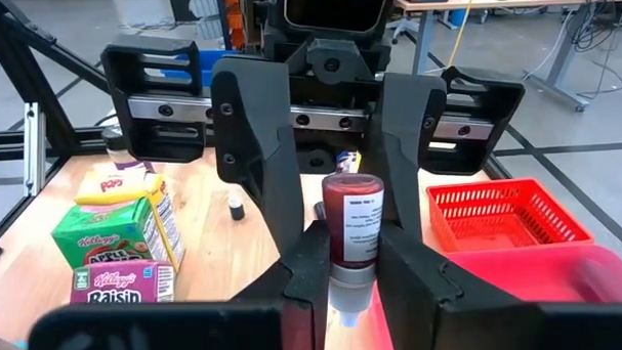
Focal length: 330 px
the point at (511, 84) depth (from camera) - 5.8 in
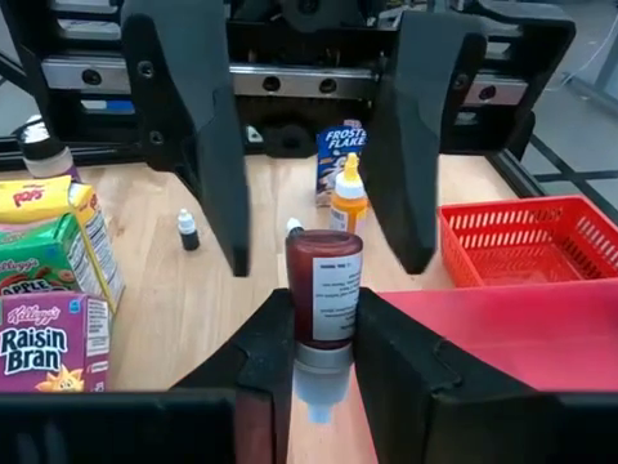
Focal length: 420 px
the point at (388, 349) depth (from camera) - 3.0 in
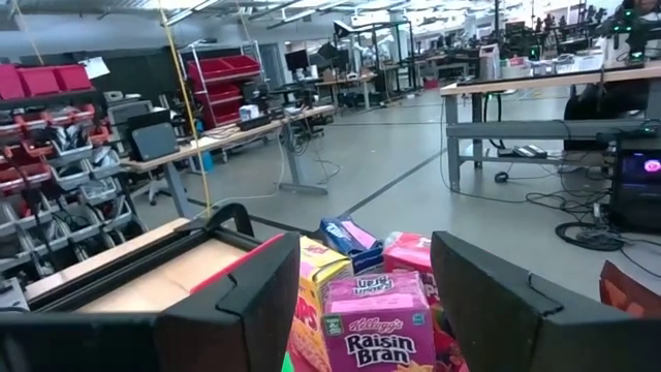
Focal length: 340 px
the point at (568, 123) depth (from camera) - 79.8 in
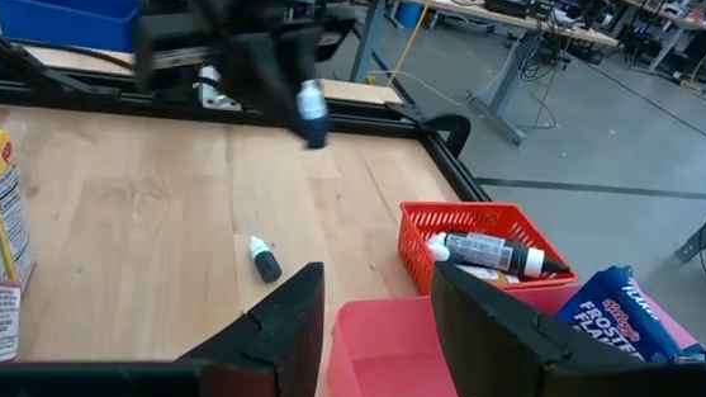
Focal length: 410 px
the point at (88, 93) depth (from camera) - 18.6 in
